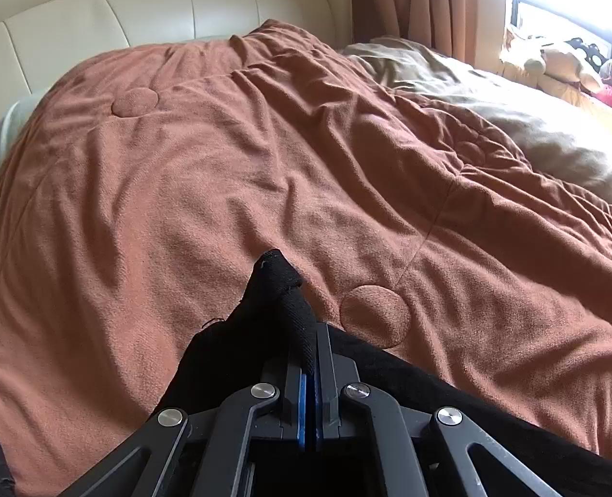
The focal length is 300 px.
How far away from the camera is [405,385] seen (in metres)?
0.11

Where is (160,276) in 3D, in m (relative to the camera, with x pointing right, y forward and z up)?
(-0.110, 0.205, -0.021)

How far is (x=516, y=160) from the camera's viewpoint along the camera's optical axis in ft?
1.16

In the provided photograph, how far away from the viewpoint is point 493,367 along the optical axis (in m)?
0.17

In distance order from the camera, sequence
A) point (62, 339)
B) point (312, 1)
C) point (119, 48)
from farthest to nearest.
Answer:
1. point (312, 1)
2. point (119, 48)
3. point (62, 339)

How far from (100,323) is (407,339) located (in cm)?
21.8

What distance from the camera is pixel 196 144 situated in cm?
26.3

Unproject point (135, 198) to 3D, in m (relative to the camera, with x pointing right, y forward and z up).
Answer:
(-0.140, 0.213, 0.042)

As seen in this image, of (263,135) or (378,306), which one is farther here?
(263,135)

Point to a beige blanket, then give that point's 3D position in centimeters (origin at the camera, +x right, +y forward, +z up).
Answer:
(545, 127), at (46.4, 40.1, 23.8)

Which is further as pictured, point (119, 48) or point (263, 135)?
point (119, 48)

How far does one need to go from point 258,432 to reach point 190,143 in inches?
10.41

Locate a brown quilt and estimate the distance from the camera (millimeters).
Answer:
(255, 160), 287 millimeters

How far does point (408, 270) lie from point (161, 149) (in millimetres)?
243

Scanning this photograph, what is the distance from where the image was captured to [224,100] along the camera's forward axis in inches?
12.03

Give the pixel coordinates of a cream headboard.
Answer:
(62, 30)

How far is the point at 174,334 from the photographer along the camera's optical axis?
19.1 centimetres

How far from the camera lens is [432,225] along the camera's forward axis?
0.27 metres

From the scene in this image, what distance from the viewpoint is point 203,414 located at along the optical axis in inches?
2.88

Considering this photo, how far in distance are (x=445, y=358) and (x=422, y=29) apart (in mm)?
1126
